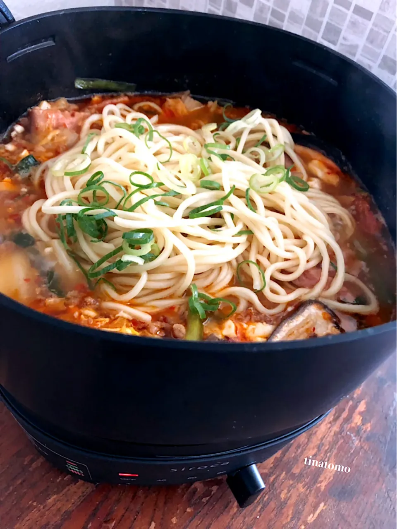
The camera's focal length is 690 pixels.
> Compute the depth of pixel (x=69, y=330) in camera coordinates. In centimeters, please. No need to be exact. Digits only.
23
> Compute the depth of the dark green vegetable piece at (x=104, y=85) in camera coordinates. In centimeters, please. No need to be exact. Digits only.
42
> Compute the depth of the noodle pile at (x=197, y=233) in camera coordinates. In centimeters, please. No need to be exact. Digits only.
35
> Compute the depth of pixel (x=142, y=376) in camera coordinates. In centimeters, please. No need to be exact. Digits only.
24
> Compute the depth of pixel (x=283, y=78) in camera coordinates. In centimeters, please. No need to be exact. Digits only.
40
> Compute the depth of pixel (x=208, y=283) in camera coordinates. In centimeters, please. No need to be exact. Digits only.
35
